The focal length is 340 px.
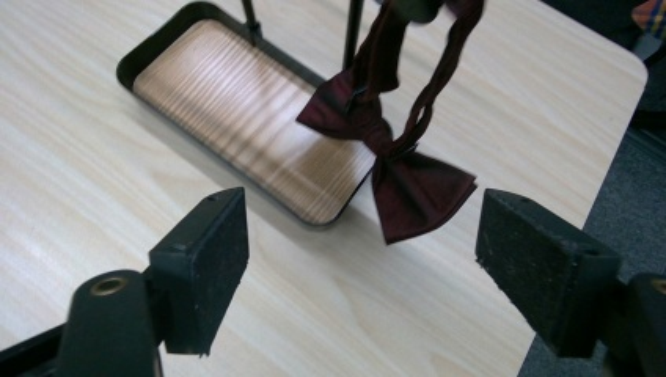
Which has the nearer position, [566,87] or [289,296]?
[289,296]

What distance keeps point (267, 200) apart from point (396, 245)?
10.4 centimetres

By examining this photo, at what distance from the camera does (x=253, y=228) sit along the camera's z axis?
256mm

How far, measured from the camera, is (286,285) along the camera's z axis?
0.245m

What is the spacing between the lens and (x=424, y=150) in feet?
0.935

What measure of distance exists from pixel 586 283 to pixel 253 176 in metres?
0.226

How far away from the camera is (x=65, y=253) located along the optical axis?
9.50 inches

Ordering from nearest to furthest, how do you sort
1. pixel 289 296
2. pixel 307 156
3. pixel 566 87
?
pixel 289 296
pixel 307 156
pixel 566 87

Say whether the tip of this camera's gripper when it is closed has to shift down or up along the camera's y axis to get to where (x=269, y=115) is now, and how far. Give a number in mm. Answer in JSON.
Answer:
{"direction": "up", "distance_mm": 65}

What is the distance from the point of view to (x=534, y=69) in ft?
1.039

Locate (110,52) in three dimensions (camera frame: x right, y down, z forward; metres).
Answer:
(-0.191, -0.117, 0.292)

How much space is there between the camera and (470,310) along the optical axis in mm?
250

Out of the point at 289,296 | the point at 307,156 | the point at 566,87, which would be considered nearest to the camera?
the point at 289,296

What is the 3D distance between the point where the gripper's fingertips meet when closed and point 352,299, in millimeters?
153

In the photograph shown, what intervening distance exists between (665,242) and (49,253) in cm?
129.7

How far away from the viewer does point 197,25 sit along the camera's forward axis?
29.4cm

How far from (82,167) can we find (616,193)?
120.7 centimetres

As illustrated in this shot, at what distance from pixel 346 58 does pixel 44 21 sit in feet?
0.908

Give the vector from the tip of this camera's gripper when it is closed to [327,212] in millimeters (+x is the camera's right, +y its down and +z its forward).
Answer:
(-12, 12, 143)

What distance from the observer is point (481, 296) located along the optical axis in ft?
0.832

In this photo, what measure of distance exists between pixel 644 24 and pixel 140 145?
93.2cm

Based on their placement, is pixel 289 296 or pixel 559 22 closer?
pixel 289 296

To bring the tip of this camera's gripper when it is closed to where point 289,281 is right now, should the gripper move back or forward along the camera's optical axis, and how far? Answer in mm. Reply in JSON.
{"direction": "forward", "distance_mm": 134}

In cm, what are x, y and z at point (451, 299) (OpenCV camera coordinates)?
(8.8, 8.2, 25.1)

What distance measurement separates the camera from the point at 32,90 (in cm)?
27.6

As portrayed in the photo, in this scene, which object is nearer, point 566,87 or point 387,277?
point 387,277

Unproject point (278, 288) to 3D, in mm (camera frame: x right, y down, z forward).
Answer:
(-38, 72, 245)
